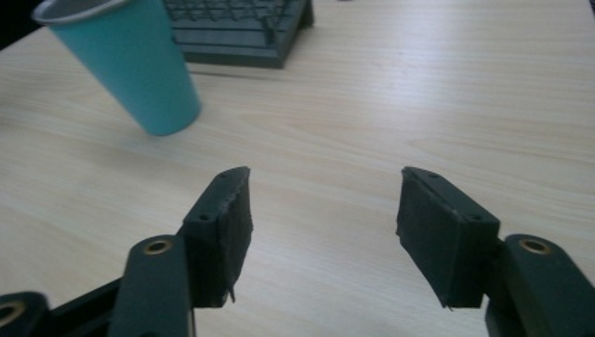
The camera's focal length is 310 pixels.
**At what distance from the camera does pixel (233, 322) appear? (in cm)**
16.7 cm

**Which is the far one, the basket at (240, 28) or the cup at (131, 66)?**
the basket

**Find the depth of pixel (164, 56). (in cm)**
23.7 cm

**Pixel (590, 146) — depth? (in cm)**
20.0 cm

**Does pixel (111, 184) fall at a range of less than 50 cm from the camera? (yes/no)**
yes

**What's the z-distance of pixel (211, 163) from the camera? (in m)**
0.250 m

